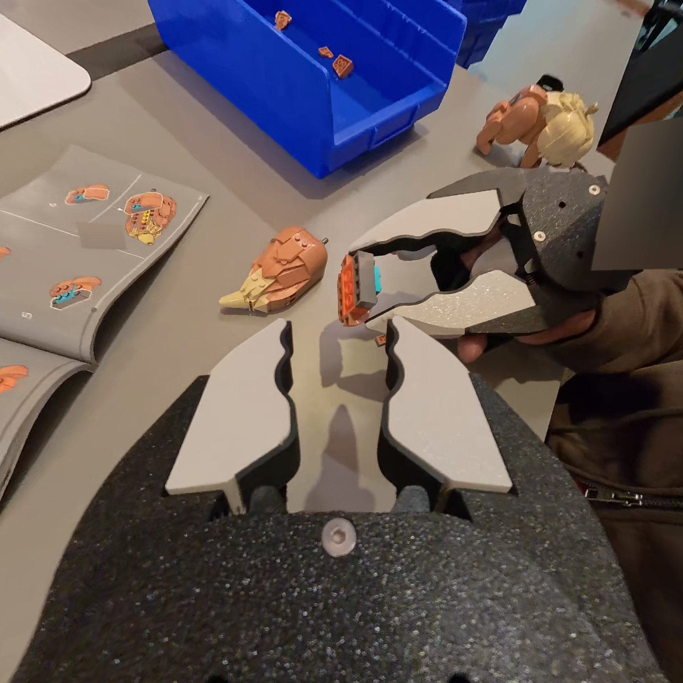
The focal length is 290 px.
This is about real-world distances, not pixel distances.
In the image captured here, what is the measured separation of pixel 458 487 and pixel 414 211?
0.512 feet

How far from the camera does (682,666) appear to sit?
0.148 m

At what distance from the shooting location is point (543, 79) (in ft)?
1.955

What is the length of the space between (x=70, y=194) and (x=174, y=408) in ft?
0.928

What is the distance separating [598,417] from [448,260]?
0.653 ft

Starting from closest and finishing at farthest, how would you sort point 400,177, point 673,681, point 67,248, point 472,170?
point 673,681 < point 67,248 < point 400,177 < point 472,170

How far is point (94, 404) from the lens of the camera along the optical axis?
19.5 cm

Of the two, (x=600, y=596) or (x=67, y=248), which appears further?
(x=67, y=248)

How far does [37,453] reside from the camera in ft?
0.585

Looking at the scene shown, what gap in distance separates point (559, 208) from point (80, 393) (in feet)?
1.052

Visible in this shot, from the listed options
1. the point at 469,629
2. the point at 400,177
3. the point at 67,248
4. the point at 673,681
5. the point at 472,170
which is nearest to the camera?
the point at 469,629

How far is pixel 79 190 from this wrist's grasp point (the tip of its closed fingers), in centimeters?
27.6

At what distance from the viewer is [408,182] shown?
13.49 inches

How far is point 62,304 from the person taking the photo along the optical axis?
18.9 centimetres

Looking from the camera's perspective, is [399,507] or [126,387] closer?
[399,507]

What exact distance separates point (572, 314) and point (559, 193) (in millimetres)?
70

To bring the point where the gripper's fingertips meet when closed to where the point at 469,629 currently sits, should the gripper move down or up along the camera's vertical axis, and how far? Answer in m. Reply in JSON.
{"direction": "down", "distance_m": 0.050}

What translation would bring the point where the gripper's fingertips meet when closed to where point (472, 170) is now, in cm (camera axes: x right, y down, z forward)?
(17.3, -21.6, 23.2)

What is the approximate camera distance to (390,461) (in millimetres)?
73

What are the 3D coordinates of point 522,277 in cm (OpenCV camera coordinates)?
(10.4, -3.7, 16.5)

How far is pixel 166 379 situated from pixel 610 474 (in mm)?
345

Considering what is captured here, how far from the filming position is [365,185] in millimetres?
326

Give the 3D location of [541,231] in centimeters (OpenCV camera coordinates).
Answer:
(11.1, -6.1, 15.9)

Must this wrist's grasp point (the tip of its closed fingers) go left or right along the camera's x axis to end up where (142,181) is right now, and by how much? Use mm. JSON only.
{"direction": "left", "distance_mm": 183}

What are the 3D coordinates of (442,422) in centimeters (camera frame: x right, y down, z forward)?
(2.7, 2.2, 7.6)

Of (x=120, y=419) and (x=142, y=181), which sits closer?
(x=120, y=419)

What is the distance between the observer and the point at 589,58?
72.7 cm
